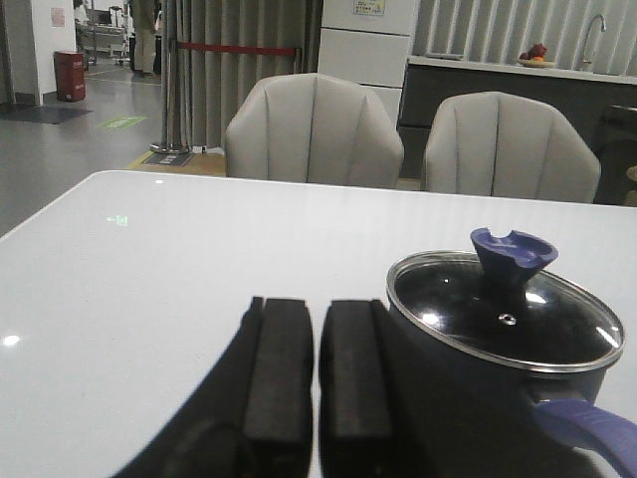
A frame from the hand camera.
**i need the depth for the pot at [498, 377]
Use a full sentence.**
The distance between the lens and the pot at [498, 377] is 30.5cm.

**Report the depth value at pixel [415, 249]. Use a full sentence.**
In camera coordinates, pixel [415, 249] has a depth of 67.6cm.

**Depth estimate for pixel [596, 444], please. Use a full sentence.**
Pixel [596, 444] appears at a camera distance of 23.8cm.

**Taking pixel [385, 370] as the reference, how far behind it is pixel [360, 54] in depth? Use a full sentence.**
The depth of pixel [360, 54] exceeds that of pixel [385, 370] by 296.2cm.

